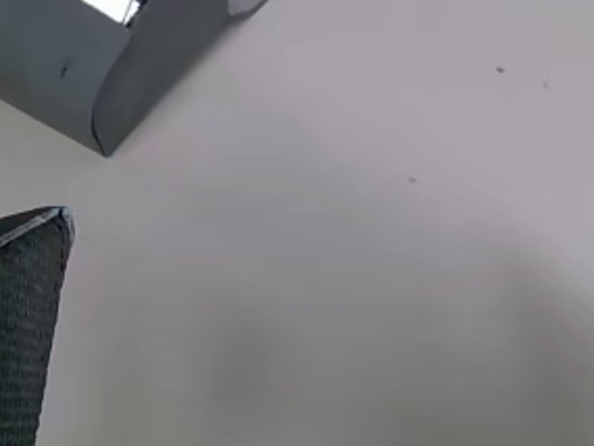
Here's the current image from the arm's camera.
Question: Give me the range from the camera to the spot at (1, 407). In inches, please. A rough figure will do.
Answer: 3

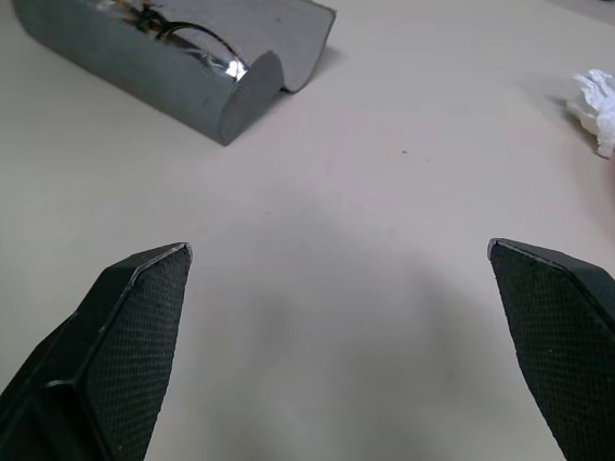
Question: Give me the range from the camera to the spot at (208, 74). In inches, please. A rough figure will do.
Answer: 8

